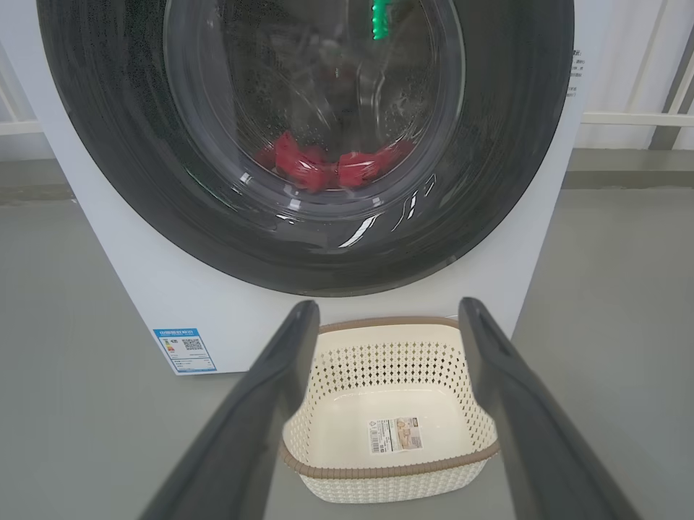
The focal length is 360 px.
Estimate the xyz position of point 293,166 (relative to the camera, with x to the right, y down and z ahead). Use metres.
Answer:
(-0.068, -0.122, 0.473)

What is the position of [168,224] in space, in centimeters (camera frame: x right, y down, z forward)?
(-19.5, -3.8, 41.0)

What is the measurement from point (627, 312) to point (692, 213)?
1.951ft

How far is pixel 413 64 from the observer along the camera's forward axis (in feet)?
1.216

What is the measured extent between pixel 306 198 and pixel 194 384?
38.5 centimetres

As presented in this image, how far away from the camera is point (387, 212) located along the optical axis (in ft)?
1.374

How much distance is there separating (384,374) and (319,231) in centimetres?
27.9

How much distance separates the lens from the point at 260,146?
45.7cm

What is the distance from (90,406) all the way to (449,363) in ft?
1.925

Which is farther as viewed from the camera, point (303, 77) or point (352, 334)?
point (352, 334)

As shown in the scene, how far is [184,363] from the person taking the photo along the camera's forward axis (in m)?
0.600

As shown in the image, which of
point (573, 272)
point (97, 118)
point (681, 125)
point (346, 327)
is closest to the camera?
point (97, 118)

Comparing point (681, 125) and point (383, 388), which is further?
point (681, 125)

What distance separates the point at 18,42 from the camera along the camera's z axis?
0.326m

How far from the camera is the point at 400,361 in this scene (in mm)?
562

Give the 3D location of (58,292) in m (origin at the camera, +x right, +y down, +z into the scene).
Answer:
(-0.645, 0.072, 0.852)

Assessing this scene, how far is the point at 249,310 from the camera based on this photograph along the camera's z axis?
1.738 ft

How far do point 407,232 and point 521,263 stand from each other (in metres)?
0.194

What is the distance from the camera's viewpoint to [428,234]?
39.7 cm

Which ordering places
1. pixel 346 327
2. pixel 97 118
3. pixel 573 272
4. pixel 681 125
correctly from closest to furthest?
pixel 97 118 < pixel 346 327 < pixel 573 272 < pixel 681 125

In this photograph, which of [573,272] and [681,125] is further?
[681,125]

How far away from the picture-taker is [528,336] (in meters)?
0.639

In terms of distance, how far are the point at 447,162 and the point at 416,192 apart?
0.167ft
